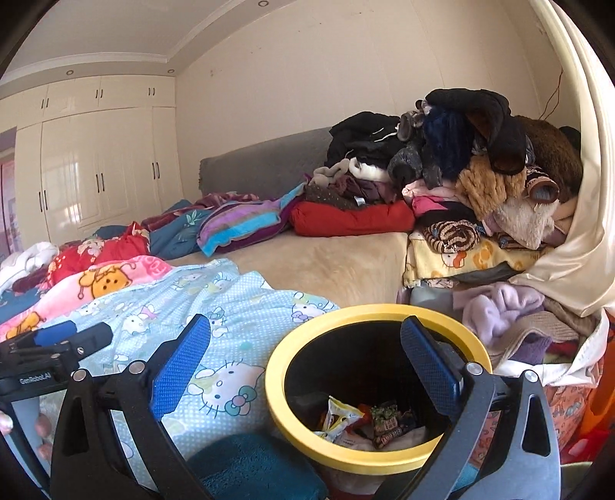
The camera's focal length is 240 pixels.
For this image, determine the depth of pixel (238, 65).
1.879 meters.
How far is pixel (329, 324) to pixel (238, 65)?
2.729 meters.
Which has the lower depth value, pixel (137, 205) or pixel (275, 404)?
Pixel (275, 404).
How far back from pixel (260, 293) is pixel (454, 202) along the optical axis?
0.264 meters.
Estimate, in the real 3D scene, the distance from pixel (260, 293) to pixel (275, 404).
0.302 meters.
Pixel (329, 324) and pixel (241, 120): which of them is farther from the lens?
Pixel (241, 120).
